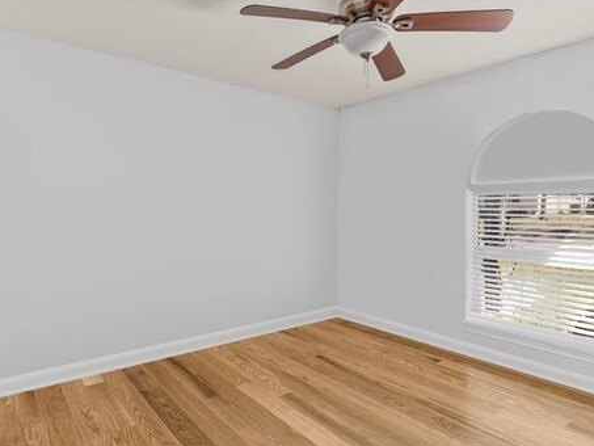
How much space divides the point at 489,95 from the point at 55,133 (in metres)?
3.30

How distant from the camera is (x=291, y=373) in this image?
2.96 metres

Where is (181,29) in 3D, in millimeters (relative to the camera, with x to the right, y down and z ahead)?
(-749, -1250, 2539)

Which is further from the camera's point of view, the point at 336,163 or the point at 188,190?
the point at 336,163

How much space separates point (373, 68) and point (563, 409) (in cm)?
270

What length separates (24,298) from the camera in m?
2.58

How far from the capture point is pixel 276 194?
3.98 m

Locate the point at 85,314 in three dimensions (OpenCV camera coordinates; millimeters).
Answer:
(-1551, 669, 2842)

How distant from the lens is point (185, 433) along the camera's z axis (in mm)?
2132

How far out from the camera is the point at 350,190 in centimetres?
441

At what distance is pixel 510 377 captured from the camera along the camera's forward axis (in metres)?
2.94

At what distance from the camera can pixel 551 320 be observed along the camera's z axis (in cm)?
302

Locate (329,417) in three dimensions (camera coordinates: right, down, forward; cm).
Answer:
(19, 115, 234)

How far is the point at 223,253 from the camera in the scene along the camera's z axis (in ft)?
11.8

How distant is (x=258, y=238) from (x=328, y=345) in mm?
1191

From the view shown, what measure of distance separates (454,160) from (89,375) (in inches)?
133

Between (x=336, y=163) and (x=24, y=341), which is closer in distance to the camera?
(x=24, y=341)

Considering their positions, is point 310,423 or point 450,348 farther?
point 450,348

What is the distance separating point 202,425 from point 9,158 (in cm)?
209

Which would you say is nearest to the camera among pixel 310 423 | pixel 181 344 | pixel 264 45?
pixel 310 423

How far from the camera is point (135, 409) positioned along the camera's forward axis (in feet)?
7.77

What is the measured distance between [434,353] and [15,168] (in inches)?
136

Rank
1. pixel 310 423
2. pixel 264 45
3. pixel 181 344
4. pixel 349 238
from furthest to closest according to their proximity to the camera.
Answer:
pixel 349 238, pixel 181 344, pixel 264 45, pixel 310 423
